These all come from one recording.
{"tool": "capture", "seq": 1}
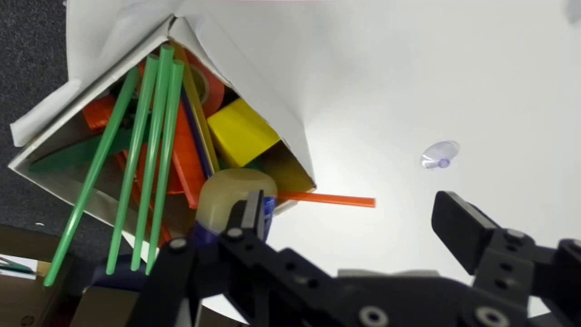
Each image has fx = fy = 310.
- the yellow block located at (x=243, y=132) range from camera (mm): 260
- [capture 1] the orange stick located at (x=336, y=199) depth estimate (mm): 268
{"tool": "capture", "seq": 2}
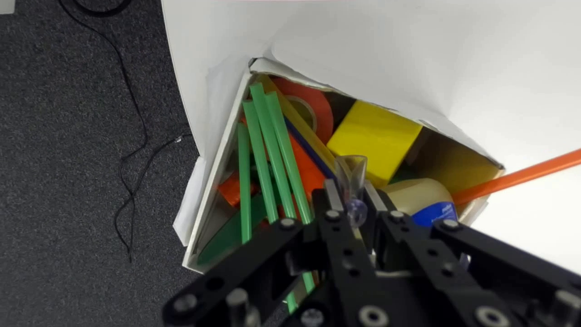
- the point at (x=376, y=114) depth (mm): 220
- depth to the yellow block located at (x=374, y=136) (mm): 216
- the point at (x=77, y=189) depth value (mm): 1275
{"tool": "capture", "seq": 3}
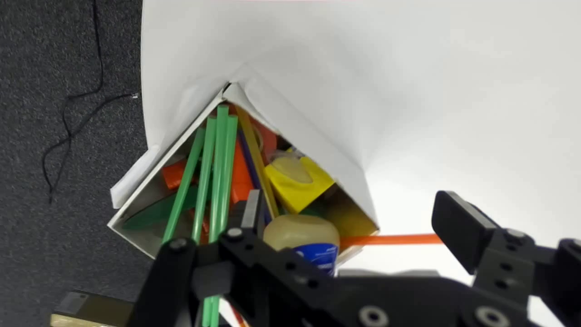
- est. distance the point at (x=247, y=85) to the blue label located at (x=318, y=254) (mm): 150
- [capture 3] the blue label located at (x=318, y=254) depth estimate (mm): 249
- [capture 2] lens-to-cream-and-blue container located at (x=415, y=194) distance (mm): 199
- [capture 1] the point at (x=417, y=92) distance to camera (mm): 338
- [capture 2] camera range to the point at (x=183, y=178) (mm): 1210
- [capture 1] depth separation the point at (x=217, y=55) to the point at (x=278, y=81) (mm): 102
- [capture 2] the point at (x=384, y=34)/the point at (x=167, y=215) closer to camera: point at (x=384, y=34)
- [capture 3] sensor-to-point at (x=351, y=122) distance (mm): 326
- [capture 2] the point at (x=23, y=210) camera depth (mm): 1349
